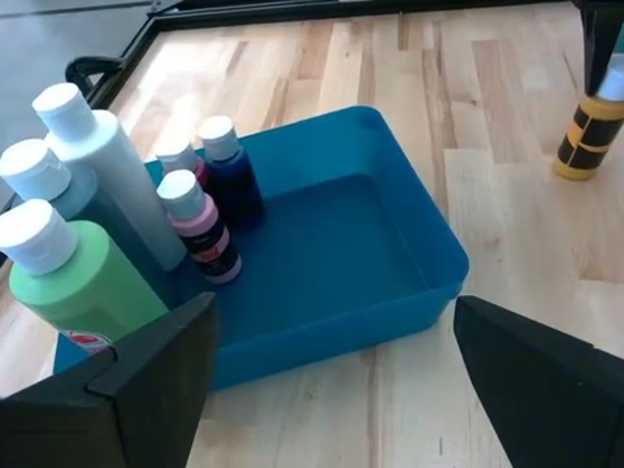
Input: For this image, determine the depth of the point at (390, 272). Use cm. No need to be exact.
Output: 33 centimeters
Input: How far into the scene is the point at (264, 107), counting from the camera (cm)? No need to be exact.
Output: 49 centimeters
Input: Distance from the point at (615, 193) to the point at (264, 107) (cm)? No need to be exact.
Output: 35 centimeters
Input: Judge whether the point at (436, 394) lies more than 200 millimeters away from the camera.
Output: yes
